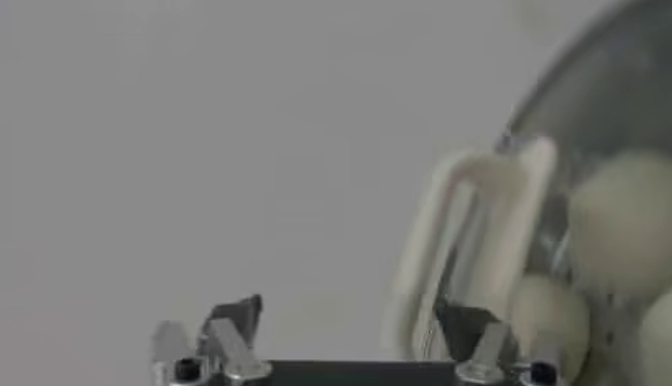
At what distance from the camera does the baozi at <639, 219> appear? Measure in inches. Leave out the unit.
11.2
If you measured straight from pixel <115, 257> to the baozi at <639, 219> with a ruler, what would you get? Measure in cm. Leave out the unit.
46.6
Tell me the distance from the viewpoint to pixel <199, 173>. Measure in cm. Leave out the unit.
57.2
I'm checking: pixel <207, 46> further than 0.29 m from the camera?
Yes
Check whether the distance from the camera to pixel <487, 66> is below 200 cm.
Yes
